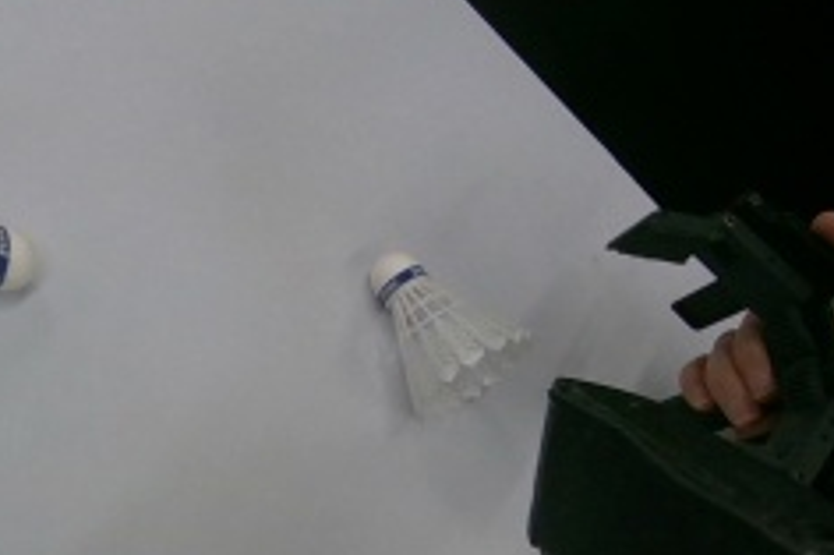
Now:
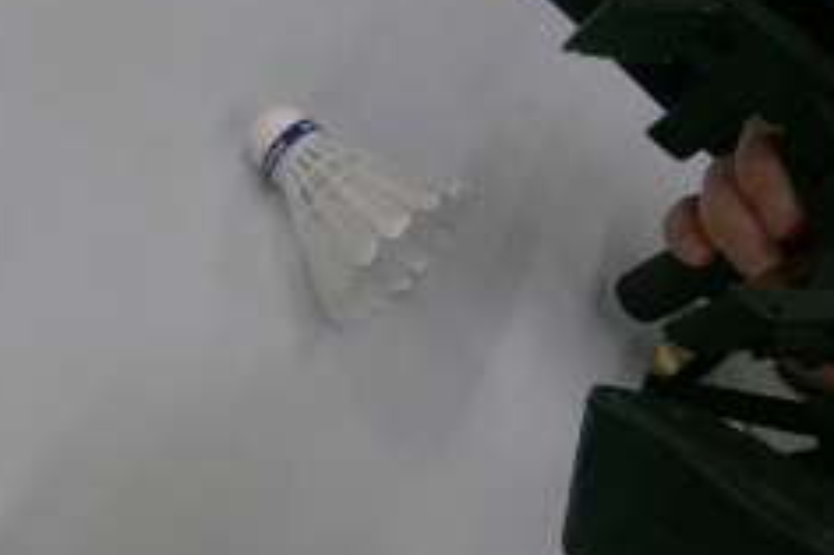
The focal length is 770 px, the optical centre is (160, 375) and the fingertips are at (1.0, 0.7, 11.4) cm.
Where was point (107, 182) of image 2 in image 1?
[269, 294]
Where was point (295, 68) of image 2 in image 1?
[412, 217]
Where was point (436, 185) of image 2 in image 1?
[505, 331]
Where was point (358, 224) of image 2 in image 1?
[445, 350]
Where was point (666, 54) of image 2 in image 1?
[683, 259]
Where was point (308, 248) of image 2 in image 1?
[406, 358]
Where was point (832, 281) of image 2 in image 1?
[780, 438]
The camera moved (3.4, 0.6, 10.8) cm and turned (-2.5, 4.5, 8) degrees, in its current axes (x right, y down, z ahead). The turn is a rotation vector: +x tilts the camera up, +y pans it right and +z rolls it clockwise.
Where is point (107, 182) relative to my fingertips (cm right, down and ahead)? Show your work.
In image 1: (269, 294)
Lens distortion: small
Without the rotation = (269, 294) rotated by (2.5, -4.5, -8) degrees = (194, 250)
Shift in x = 194 - 107 = 87 px
Pixels from centre = 194 - 160 = 34 px
Depth = (focal length · move right - pixels from centre · move ahead) / shift = (770 · 3.4 - 34 · 10.8) / 87 = (2618 - 367.2) / 87 = 2250.8 / 87 = 25.9 cm
Right of the camera = (x - centre x) · depth / focal length = (107 - 160) · 25.9 / 770 = -1.8 cm
Down from the camera = (y - centre y) · depth / focal length = (182 - 375) · 25.9 / 770 = -6.5 cm
From the fingertips = (right, down, depth) - fingertips = (-1.8, -6.5, 25.9) - (1.0, 0.7, 11.4) = (-2.8, -7.2, 14.5) cm
Between the fingers? no
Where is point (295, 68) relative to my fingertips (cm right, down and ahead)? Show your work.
In image 1: (412, 217)
Lens distortion: small
Without the rotation = (412, 217) rotated by (2.5, -4.5, -8) degrees = (323, 156)
Shift in y = 156 - 68 = 88 px
Pixels from centre = 156 - 375 = -219 px
Depth = (focal length · move down - pixels from centre · move ahead) / shift = (770 · 0.6 - (-219) · 10.8) / 88 = (462 - (-2365.2)) / 88 = 2827.2 / 88 = 32.1 cm
Right of the camera = (x - centre x) · depth / focal length = (295 - 160) · 32.1 / 770 = 5.6 cm
Down from the camera = (y - centre y) · depth / focal length = (68 - 375) · 32.1 / 770 = -12.8 cm
From the fingertips = (right, down, depth) - fingertips = (5.6, -12.8, 32.1) - (1.0, 0.7, 11.4) = (4.6, -13.5, 20.7) cm
Between the fingers? no
